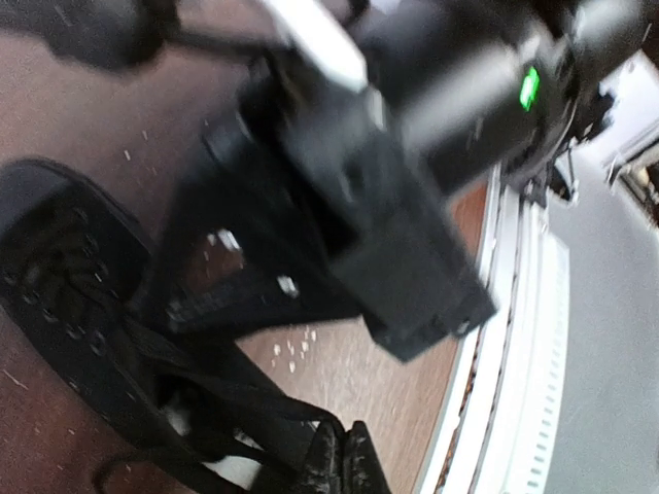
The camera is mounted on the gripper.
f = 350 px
What's the range from the camera to the surface at (524,344)?

Looks like 26.4 centimetres.

Is a shoe in the frame? (yes/no)

yes

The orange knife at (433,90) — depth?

I can't answer that: there isn't an orange knife in the photo.

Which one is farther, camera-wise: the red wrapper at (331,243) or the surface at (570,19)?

I can't spot any red wrapper.

